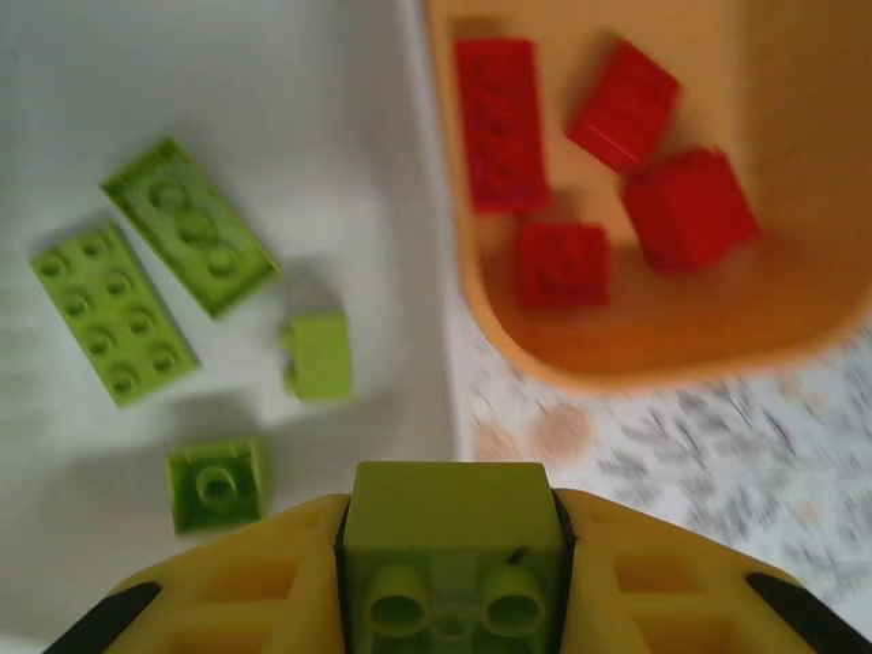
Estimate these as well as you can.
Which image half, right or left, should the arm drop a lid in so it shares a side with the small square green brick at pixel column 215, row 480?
Left
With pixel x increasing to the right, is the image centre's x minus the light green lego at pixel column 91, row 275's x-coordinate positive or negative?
Positive
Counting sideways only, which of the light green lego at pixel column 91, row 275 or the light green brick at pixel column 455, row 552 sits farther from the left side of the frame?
The light green brick
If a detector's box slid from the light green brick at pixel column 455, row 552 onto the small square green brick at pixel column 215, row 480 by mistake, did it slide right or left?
Left
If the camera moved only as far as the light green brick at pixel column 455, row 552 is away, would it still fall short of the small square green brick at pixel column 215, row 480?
Yes
